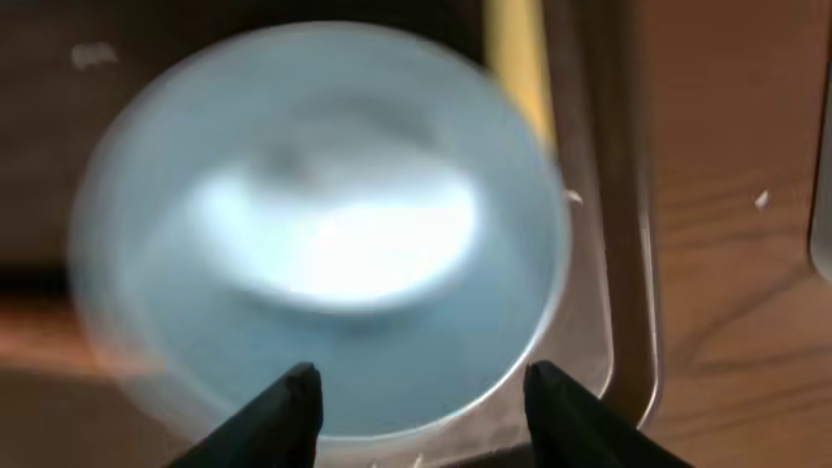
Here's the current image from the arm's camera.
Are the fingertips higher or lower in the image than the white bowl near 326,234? The fingertips are lower in the image.
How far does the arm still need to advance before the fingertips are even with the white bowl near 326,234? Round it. Looks like 0.07 m.
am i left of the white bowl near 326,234 no
